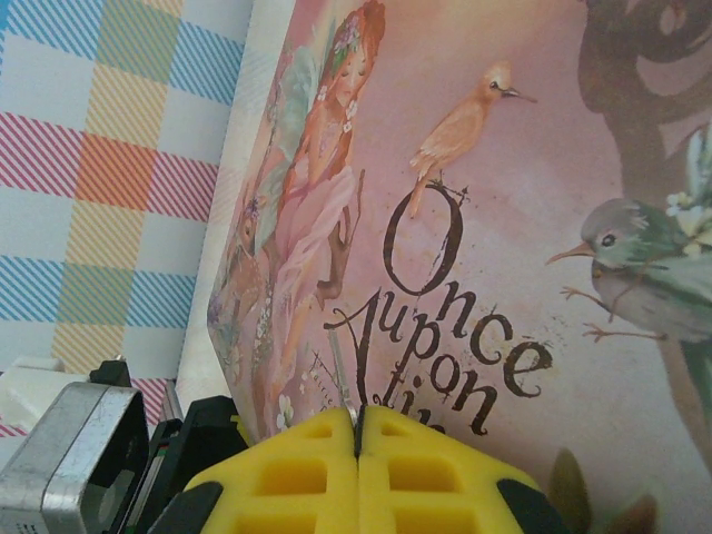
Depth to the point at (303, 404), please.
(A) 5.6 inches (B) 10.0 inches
(A) 5.6 inches
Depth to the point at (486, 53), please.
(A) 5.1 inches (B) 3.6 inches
(B) 3.6 inches
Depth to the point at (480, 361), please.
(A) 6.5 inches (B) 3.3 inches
(B) 3.3 inches
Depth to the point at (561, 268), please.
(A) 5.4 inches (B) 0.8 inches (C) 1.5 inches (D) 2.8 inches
(D) 2.8 inches
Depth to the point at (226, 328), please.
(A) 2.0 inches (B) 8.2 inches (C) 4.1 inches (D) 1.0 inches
(B) 8.2 inches
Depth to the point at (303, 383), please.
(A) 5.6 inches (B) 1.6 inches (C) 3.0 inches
(A) 5.6 inches
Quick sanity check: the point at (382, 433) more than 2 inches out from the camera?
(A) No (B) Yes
(B) Yes
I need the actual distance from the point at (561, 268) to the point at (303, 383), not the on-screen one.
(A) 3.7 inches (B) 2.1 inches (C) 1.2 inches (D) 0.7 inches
(A) 3.7 inches
